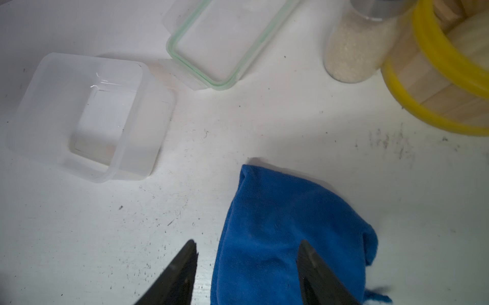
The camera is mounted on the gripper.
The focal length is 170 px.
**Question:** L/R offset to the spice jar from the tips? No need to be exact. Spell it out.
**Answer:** right four inches

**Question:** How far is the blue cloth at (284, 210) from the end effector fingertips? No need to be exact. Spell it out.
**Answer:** four inches

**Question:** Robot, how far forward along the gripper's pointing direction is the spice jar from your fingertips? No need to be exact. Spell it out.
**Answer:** five inches

